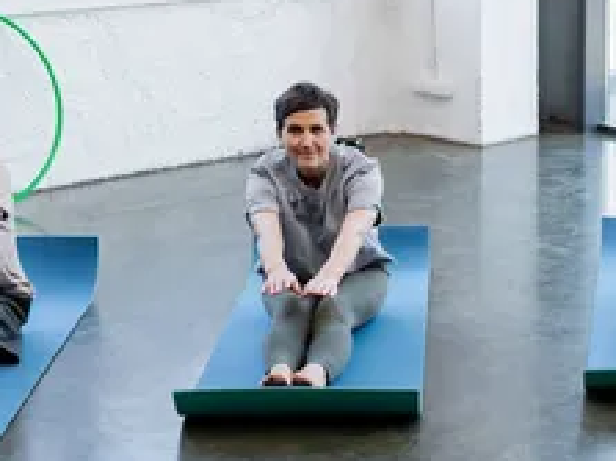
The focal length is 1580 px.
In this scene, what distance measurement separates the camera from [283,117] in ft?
14.6

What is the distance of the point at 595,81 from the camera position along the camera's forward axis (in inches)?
303

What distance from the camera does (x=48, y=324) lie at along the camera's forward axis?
482 cm

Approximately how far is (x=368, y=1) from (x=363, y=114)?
0.55 metres

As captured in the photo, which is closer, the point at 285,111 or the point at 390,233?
the point at 285,111

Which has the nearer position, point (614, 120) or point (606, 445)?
point (606, 445)

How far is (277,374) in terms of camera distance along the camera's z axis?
3993 mm

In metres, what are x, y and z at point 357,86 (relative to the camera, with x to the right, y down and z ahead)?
(0.24, -0.70, 7.70)

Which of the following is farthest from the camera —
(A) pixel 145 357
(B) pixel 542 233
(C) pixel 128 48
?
(C) pixel 128 48

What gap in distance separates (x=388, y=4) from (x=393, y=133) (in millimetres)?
637

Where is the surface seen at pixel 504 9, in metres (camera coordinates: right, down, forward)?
(0.92, -1.04, 7.36)

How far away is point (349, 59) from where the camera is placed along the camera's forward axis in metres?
7.63

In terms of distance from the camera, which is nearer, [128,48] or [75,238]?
[75,238]

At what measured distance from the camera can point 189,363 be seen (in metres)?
4.52

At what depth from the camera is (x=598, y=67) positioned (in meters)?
7.68

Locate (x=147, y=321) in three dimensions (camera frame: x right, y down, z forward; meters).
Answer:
(-0.48, 0.27, 4.89)

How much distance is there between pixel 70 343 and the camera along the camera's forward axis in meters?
4.70

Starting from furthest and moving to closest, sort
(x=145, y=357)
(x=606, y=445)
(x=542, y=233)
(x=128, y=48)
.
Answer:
1. (x=128, y=48)
2. (x=542, y=233)
3. (x=145, y=357)
4. (x=606, y=445)

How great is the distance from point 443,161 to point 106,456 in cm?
351

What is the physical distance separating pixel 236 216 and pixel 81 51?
1.11 m

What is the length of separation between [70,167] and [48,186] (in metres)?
0.13

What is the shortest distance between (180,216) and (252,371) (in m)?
2.02

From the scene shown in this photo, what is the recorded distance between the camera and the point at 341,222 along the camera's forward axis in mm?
4529
